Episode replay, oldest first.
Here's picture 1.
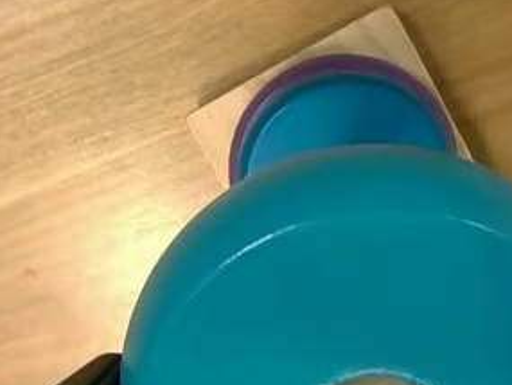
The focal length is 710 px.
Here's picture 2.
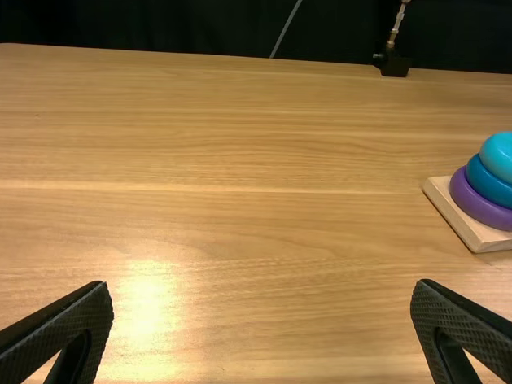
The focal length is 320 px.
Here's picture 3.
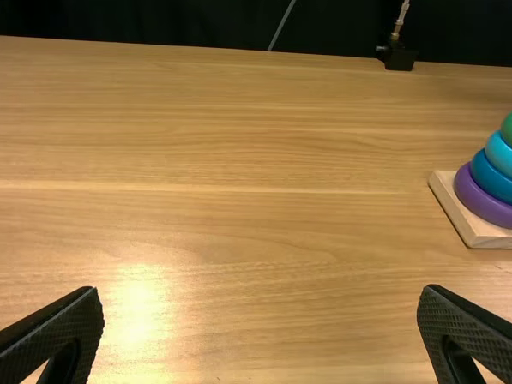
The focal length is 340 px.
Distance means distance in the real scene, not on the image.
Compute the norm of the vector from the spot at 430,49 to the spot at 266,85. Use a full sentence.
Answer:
The estimated distance from the spot at 266,85 to the spot at 430,49 is 34.7 centimeters.
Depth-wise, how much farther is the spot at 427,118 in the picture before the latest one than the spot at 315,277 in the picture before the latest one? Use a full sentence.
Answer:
Along the viewing axis, the spot at 427,118 in the picture before the latest one lies beyond the spot at 315,277 in the picture before the latest one by 20.6 centimeters.
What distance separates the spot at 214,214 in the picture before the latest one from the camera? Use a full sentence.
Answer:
The spot at 214,214 in the picture before the latest one has a depth from the camera of 28.8 centimeters.
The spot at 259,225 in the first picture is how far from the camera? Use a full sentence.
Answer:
The distance from the camera to the spot at 259,225 in the first picture is 7.9 centimeters.
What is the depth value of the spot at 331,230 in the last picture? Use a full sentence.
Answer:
Relative to the camera, the spot at 331,230 in the last picture sits at a depth of 28.4 centimeters.
